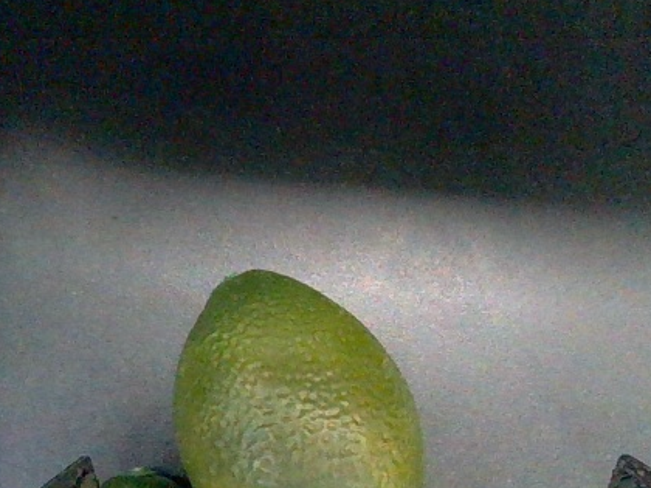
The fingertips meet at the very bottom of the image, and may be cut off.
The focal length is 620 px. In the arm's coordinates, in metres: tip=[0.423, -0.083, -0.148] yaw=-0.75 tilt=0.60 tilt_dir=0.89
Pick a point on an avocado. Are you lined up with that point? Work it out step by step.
Avocado: pixel (298, 423)
Going straight down, the gripper lands at: (332, 448)
Error right in the picture ≈ -0.008 m
Error up in the picture ≈ 0.006 m
Picture right, in the arm's axes = (cos(yaw), sin(yaw)) = (cos(-0.75), sin(-0.75)) = (0.732, -0.682)
Picture up, in the arm's axes = (-sin(yaw), cos(yaw)) = (0.682, 0.732)
Move = error right × picture right + error up × picture up = -0.008 × (0.732, -0.682) + 0.006 × (0.682, 0.732) = (-0.002, 0.010) m
Target = tip + move = (0.423, -0.083) + (-0.002, 0.010) = (0.421, -0.073) m
Distance to move = √((-0.002)² + 0.010²) = 0.010 m
Lined up (within 0.02 m)? 0.010 < 0.02, so yes
